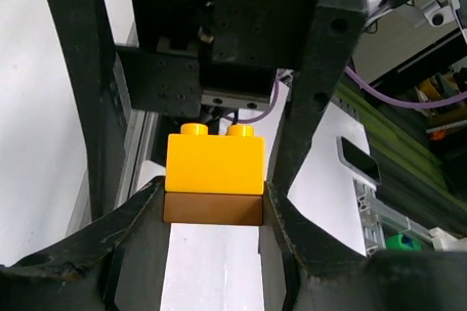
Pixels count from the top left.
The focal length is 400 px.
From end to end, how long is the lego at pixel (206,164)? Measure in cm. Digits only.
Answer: 3
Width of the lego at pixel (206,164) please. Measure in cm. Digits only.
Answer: 2
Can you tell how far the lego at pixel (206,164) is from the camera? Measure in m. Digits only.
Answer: 0.13
